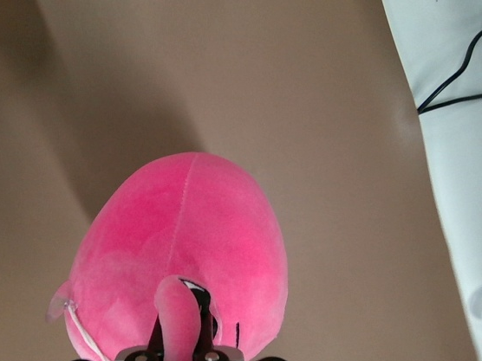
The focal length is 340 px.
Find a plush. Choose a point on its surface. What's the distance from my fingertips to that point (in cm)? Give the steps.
Where the fingertips would meet: at (184, 331), depth ≈ 16.4 cm
Plush: at (190, 218), depth ≈ 18.8 cm
Forward = object depth − fingertip depth = 18.8 − 16.4 = 2.4 cm
Right of the fingertips ≈ 0.2 cm
Down from the fingertips ≈ -5.4 cm
Total distance = √(forward² + right² + down²) = √(2.4² + 0.2² + (-5.4)²) = 5.9 cm
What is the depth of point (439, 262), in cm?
49.8
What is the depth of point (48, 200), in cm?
43.6
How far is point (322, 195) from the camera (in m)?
0.463
